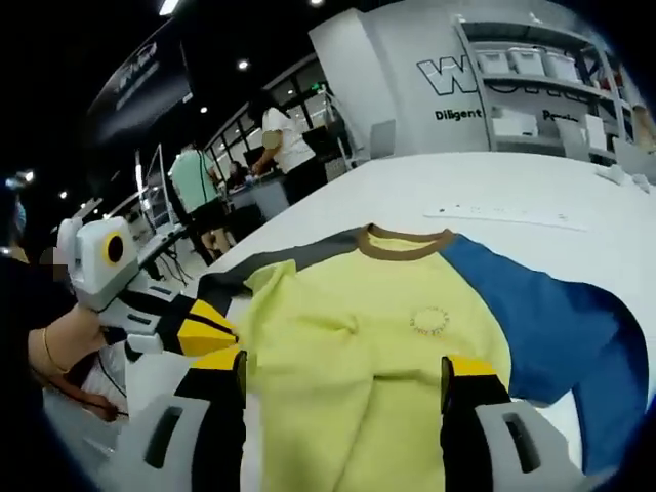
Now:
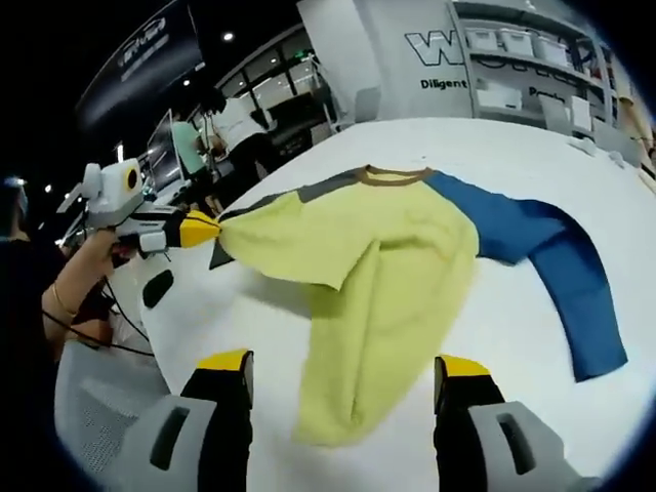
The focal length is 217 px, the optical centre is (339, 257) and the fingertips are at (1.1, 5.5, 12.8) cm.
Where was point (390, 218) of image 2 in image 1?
[392, 320]
